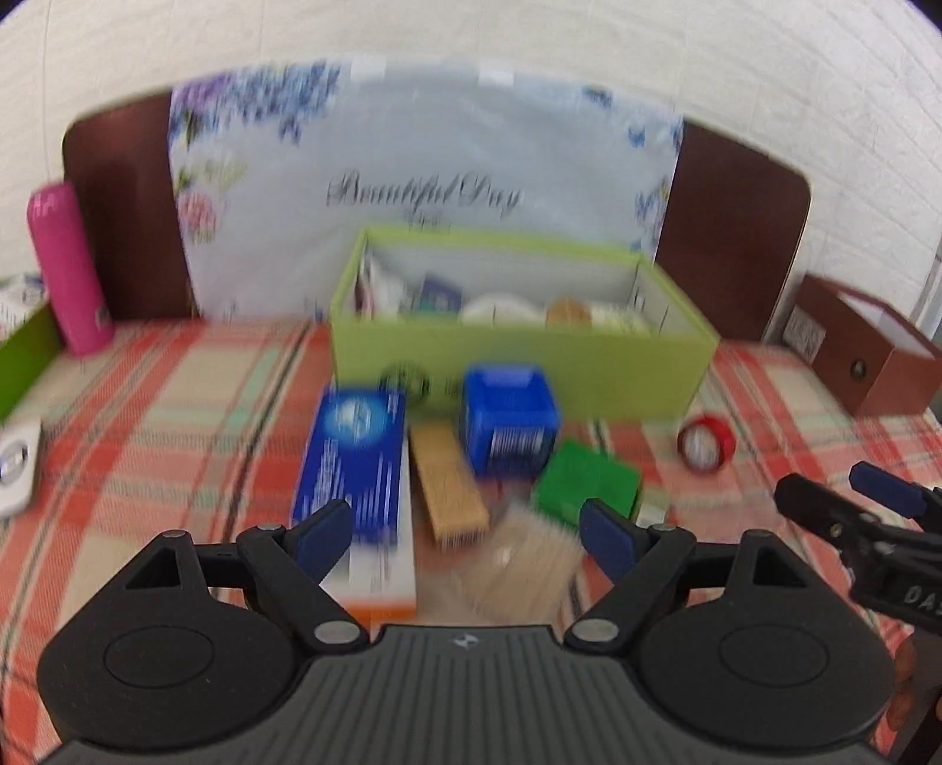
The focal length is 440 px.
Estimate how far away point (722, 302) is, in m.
0.456
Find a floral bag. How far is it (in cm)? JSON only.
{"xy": [423, 176], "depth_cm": 35.1}
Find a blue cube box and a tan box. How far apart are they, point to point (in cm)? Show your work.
Blue cube box: pixel (508, 426), depth ≈ 25.4 cm
Tan box: pixel (448, 482), depth ≈ 25.7 cm
Gap in the image plane ≈ 4.9 cm
Depth gap = 25.7 - 25.4 = 0.3 cm
Straight-line distance = √(gap in the image plane² + depth gap²) = √(4.9² + 0.3²) = 4.9 cm
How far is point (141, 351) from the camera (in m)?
0.357
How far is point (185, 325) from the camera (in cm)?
40.0
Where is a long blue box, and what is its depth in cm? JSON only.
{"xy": [354, 464], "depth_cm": 23.9}
